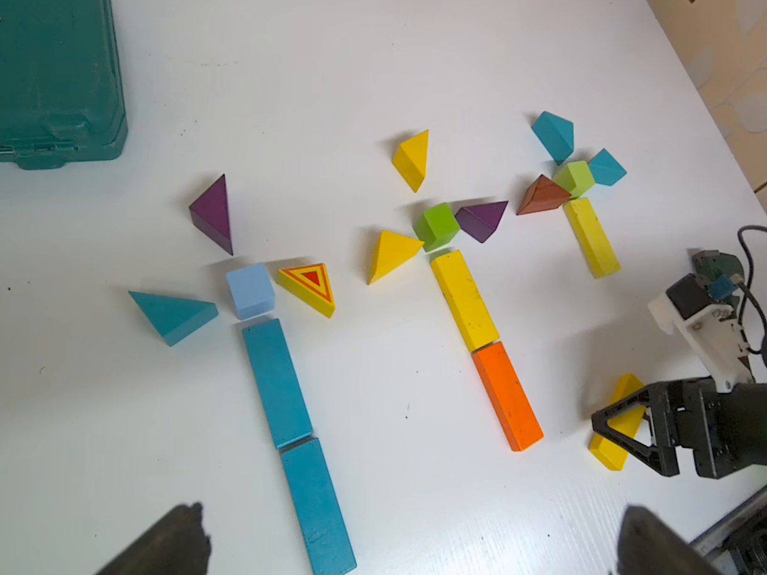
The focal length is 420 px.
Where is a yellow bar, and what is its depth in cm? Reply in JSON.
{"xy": [460, 292], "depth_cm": 40.1}
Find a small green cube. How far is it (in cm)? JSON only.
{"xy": [435, 229], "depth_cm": 39.6}
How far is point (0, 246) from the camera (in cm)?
30.7
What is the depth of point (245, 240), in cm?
36.4
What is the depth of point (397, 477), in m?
0.34
